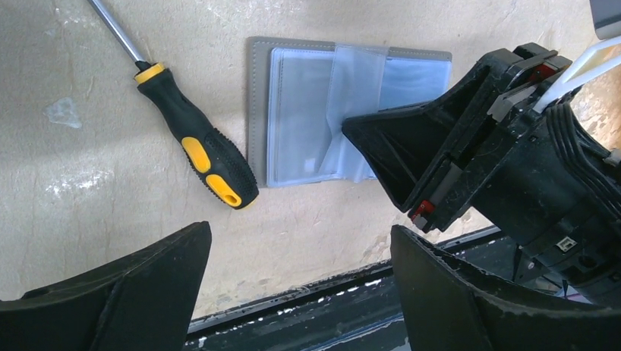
- What's the distance to the point at (410,27) from the camera position? (Unit: mm) Leave out the unit.
= 239
- how much further back is the point at (32,71) compared to the point at (507,87)
(Unit: mm) Leave out the unit.
= 40
- I'd like the distance from the camera to the point at (283,28). (Unit: mm) Leave out the unit.
= 208
- Could you estimate how far the point at (410,148) is from the camera? (Unit: mm) Leave out the unit.
= 195
- How far does the camera sit from the point at (148,97)? (Unit: mm) Leave out the unit.
= 182
- Would you say the point at (176,75) lies more than 300 mm from where the camera is?
= no
- How far are the point at (32,71) and the point at (507,87) from each other? (Unit: mm) Leave out the unit.
= 232
